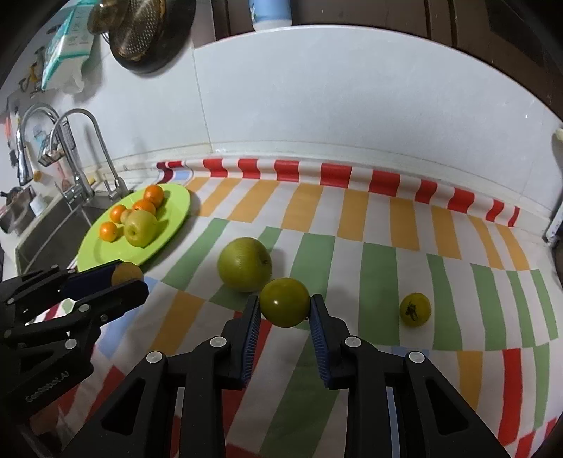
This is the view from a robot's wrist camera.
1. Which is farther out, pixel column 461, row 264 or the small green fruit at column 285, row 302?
pixel column 461, row 264
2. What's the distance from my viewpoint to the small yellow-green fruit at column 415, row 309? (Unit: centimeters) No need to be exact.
about 15 centimetres
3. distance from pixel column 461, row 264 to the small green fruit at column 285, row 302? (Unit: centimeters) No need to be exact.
about 23 centimetres
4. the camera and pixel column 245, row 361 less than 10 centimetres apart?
yes
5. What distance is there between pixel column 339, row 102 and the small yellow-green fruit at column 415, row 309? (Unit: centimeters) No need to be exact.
about 27 centimetres
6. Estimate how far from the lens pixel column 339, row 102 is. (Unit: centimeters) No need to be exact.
about 25 centimetres
